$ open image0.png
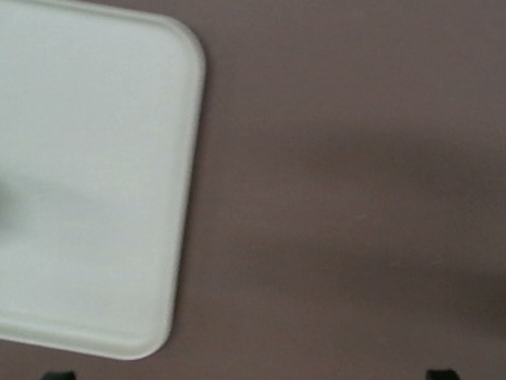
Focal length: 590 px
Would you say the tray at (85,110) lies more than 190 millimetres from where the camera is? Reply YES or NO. YES
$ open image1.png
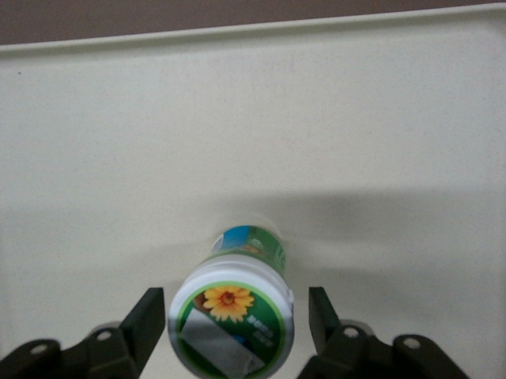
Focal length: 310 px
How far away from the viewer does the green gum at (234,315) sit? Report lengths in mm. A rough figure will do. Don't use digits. One hundred twenty-three millimetres
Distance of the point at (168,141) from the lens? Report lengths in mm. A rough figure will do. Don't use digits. Two hundred four millimetres
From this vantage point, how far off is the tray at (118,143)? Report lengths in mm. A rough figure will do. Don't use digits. Two hundred six millimetres
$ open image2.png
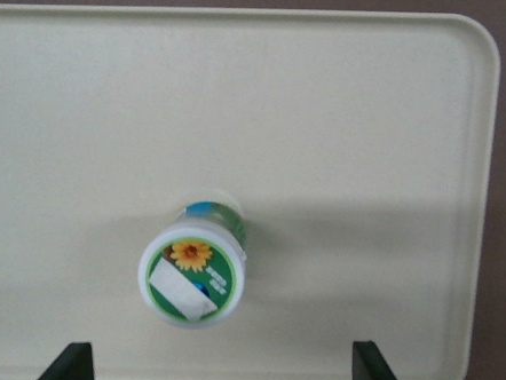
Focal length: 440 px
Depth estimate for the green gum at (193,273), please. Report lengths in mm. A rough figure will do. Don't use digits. Two hundred twenty millimetres
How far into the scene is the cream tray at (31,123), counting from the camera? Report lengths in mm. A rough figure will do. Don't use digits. Two hundred ninety-four millimetres
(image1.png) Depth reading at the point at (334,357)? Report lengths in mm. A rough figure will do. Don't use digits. Eighty-six millimetres
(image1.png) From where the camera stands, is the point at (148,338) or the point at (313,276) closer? The point at (148,338)
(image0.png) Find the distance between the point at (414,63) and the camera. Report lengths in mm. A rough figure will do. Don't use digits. Four hundred six millimetres
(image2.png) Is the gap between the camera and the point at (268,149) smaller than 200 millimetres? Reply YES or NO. NO
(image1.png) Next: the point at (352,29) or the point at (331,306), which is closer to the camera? The point at (331,306)
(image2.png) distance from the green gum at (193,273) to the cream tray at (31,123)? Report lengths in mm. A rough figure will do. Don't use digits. One hundred sixty-four millimetres
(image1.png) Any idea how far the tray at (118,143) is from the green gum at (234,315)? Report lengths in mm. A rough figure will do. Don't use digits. One hundred forty-four millimetres
